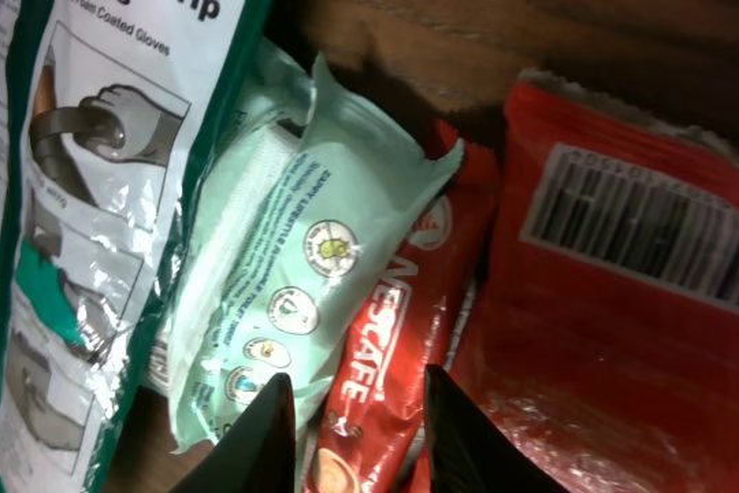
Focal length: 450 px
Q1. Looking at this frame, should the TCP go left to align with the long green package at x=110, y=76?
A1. Yes.

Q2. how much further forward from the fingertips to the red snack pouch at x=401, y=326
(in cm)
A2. 2.0

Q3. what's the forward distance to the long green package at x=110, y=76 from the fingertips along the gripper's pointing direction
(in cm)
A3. 4.9

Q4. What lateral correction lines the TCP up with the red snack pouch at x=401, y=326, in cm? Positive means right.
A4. +1.3

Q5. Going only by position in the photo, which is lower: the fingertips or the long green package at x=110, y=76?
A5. The fingertips.

